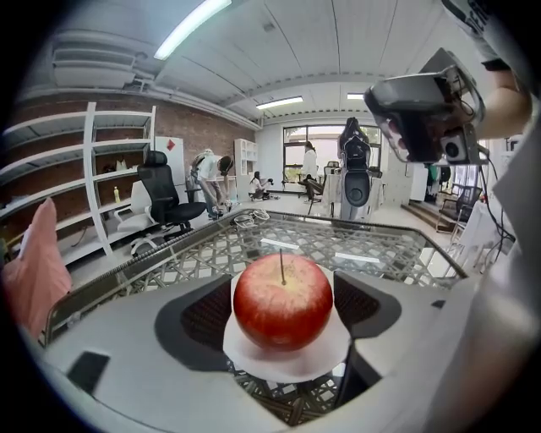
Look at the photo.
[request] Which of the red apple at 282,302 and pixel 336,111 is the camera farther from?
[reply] pixel 336,111
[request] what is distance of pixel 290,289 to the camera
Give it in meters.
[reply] 0.10 metres
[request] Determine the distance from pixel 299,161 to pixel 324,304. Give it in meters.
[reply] 4.71 metres
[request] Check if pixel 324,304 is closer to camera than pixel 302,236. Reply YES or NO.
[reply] YES
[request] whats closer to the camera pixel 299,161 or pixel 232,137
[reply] pixel 232,137
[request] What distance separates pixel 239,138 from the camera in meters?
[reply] 3.54 metres
